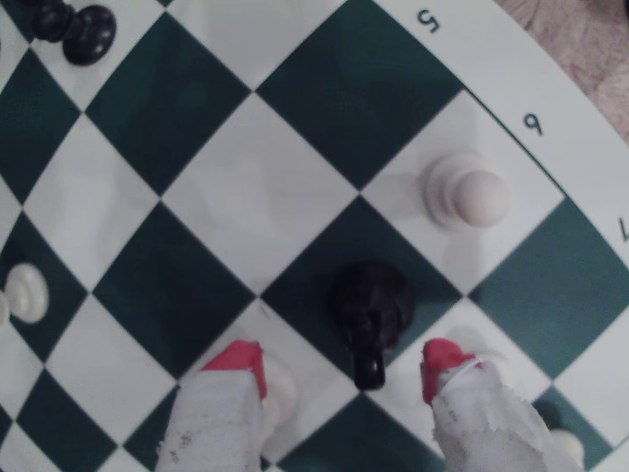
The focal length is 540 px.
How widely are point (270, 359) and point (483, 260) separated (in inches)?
2.36

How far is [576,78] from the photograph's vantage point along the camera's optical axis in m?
0.120

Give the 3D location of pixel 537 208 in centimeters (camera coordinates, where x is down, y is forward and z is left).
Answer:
(-0.7, 12.5, -5.5)

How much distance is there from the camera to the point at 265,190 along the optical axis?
13.3 cm

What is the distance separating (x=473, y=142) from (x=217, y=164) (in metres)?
0.064

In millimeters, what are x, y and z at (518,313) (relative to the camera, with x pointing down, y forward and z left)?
(20, 129, -51)

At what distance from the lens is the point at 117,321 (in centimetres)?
14.3

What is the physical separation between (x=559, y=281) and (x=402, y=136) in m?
0.055

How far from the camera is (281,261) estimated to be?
0.135 meters

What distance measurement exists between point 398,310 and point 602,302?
0.057 metres

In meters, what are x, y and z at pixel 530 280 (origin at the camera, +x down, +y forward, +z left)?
(0.011, 0.128, -0.054)

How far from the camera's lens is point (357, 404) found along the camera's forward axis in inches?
5.41

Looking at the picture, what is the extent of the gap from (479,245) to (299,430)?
70 millimetres

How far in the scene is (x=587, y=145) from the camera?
12.1 centimetres

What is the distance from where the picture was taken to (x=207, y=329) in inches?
5.51

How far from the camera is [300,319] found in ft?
0.447

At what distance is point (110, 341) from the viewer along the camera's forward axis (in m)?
0.145

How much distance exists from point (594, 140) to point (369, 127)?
0.058 meters
